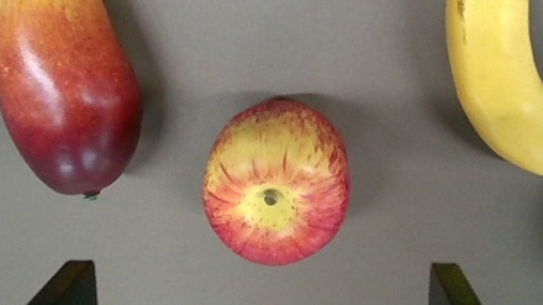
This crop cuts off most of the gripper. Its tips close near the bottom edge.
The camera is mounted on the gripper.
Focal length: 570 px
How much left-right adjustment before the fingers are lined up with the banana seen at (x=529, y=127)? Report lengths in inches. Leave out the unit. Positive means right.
4.6
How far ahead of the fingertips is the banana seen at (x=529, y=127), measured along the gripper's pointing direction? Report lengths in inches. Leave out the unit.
3.8
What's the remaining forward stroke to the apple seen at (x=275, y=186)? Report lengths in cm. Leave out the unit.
8.8
